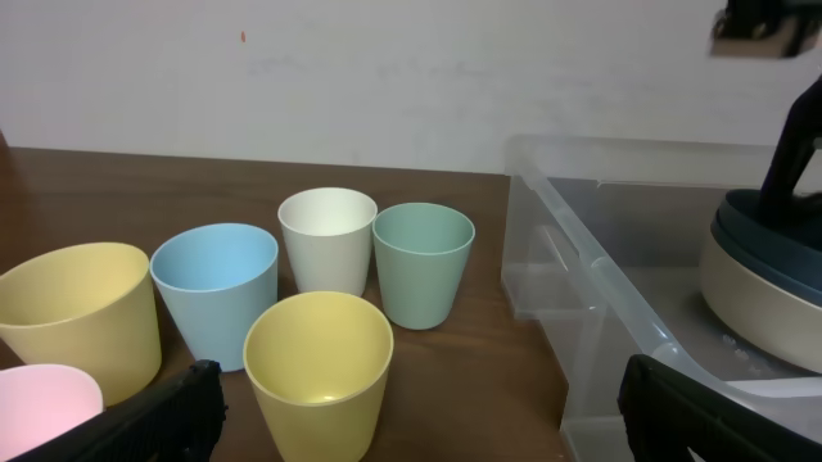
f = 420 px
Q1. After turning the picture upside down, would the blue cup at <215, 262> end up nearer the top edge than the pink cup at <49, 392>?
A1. No

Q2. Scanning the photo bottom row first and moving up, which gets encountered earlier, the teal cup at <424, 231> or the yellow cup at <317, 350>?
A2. The yellow cup

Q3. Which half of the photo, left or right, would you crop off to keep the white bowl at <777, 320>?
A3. Left

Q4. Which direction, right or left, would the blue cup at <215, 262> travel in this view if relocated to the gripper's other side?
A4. Right

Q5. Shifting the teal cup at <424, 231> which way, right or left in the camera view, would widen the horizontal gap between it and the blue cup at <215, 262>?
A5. Right

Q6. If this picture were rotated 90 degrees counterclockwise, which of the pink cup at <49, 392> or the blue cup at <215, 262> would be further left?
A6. The blue cup

